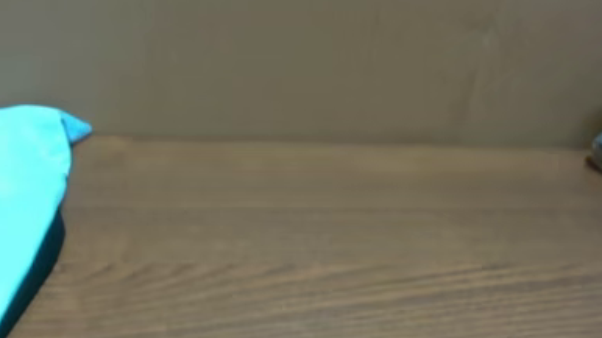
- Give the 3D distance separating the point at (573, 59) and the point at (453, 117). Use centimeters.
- From the point at (573, 59) to the point at (453, 117) it is 16 centimeters.
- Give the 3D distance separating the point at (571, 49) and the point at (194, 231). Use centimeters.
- From the point at (571, 49) to the point at (194, 231) it is 54 centimeters.
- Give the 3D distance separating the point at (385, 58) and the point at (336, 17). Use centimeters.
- From the point at (385, 58) to the point at (336, 17) it is 8 centimeters.
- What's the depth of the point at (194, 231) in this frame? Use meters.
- The camera sees the point at (194, 231) at a depth of 0.43 meters.
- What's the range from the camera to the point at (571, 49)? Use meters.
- Along the camera's viewing axis, the point at (571, 49) is 0.69 meters out.
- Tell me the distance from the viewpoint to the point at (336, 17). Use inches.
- The point at (336, 17) appears at a camera distance of 23 inches.
